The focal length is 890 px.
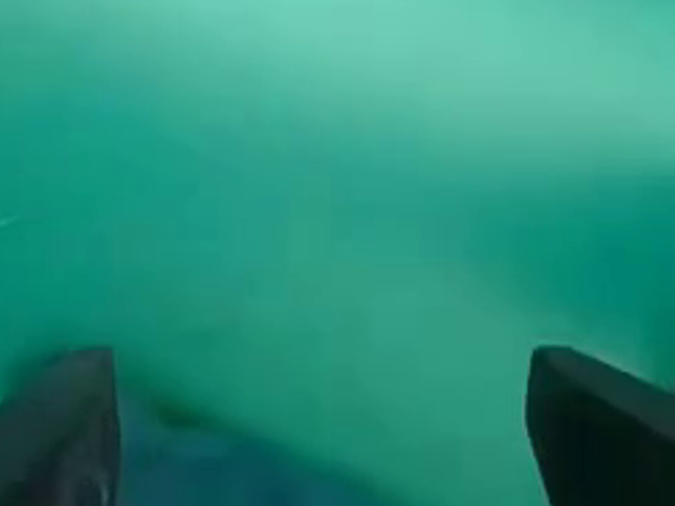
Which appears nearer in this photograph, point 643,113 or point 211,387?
point 211,387

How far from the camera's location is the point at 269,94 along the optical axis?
9.72 inches

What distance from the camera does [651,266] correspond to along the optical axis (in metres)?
0.29

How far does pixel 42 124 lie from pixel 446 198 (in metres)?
0.12

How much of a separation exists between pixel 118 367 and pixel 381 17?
0.12 meters

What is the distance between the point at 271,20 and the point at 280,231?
59 millimetres

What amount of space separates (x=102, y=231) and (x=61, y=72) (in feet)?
0.15

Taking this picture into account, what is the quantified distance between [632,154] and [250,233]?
124 mm

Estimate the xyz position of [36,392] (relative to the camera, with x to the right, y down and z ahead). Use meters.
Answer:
(-0.031, 0.014, 0.089)

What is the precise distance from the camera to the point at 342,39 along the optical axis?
9.87 inches

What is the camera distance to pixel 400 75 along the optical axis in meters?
0.26

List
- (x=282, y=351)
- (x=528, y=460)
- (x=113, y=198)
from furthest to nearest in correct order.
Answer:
(x=528, y=460), (x=282, y=351), (x=113, y=198)

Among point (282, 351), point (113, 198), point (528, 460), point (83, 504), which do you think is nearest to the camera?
point (83, 504)

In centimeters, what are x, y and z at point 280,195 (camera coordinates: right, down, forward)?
(-1.7, -1.7, 25.3)

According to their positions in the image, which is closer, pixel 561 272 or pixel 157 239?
pixel 157 239

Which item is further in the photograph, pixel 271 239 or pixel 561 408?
pixel 271 239

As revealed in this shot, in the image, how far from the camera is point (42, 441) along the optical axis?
0.08 m

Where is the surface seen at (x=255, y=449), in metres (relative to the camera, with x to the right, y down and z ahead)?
(-0.024, 0.056, 0.253)

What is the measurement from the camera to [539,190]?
278mm

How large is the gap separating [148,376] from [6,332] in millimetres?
42

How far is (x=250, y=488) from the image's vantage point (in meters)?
0.25

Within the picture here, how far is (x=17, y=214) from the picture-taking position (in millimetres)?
231

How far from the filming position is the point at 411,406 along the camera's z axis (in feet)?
0.91
